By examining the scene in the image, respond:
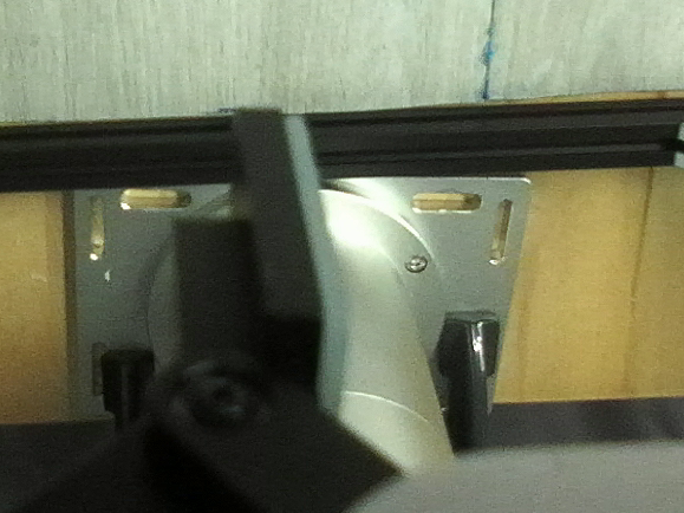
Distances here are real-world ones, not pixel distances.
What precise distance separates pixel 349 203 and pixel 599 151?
0.326 feet

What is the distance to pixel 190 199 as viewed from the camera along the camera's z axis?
0.531 m

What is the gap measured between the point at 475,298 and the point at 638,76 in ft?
0.380

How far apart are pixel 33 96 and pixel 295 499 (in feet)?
1.371

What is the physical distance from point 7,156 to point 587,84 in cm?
23.0

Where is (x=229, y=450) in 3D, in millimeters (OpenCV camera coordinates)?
(-9, 15, 103)

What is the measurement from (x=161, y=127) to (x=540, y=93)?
150mm

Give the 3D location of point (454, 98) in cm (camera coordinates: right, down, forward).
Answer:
(4.3, -6.3, 51.5)

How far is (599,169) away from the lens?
1.771ft

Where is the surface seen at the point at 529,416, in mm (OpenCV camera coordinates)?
(89, 77, 655)

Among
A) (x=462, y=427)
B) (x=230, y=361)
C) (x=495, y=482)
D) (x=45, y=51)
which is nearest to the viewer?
(x=495, y=482)

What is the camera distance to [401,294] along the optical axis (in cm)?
48.6

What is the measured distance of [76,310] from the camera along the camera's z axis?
548 mm

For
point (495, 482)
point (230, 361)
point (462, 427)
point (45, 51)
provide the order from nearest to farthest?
1. point (495, 482)
2. point (230, 361)
3. point (45, 51)
4. point (462, 427)

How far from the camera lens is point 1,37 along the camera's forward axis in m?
0.476

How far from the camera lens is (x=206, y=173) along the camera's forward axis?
517mm

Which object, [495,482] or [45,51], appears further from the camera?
[45,51]

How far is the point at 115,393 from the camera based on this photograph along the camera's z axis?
0.568 meters

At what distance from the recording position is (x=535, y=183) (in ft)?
1.772

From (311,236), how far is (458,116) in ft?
1.308

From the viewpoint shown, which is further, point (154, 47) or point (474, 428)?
point (474, 428)

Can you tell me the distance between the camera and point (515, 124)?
51.5 cm

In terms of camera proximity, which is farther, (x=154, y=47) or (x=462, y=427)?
(x=462, y=427)
